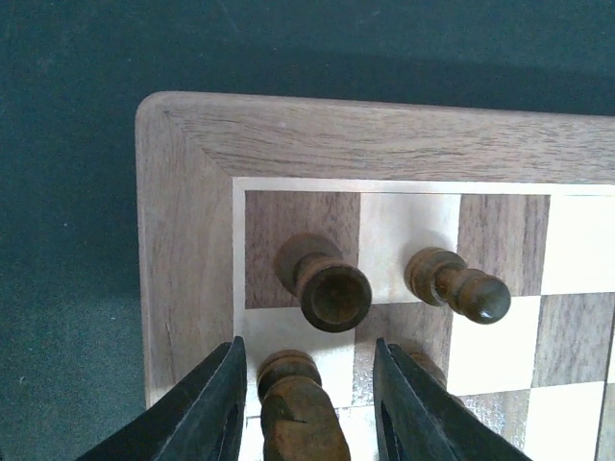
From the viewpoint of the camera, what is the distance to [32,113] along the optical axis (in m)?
0.103

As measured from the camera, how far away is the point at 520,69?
0.423 ft

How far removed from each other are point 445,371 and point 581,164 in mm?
73

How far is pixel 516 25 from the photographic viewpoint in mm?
127

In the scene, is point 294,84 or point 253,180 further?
point 294,84

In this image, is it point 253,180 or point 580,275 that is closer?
point 253,180

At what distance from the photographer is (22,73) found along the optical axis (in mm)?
101

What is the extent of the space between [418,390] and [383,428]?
0.075 feet

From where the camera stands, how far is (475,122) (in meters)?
0.102

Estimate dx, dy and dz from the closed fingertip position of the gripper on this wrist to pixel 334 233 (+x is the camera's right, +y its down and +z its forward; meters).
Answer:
(0.006, -0.033, 0.003)

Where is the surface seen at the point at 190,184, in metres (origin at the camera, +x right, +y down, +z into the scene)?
(-0.029, -0.012, 0.091)

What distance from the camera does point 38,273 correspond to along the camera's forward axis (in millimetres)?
109

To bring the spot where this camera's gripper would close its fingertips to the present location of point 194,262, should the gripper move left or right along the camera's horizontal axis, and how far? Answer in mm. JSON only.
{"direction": "left", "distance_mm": 29}

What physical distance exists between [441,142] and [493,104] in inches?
1.73

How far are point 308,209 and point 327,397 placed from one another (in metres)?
0.044

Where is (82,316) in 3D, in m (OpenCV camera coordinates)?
(-0.068, 0.025, 0.113)

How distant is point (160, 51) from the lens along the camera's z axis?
107mm

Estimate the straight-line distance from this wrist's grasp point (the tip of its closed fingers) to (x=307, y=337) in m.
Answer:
0.008

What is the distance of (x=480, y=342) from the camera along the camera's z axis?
4.43 inches

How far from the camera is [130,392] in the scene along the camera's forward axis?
0.119 m

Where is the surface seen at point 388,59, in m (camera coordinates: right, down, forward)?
(0.025, -0.056, 0.120)

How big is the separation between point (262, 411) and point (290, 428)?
0.51 inches

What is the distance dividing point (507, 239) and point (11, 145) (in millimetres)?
143

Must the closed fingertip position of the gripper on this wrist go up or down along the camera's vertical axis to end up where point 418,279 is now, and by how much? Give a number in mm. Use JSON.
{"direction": "up", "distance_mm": 21}
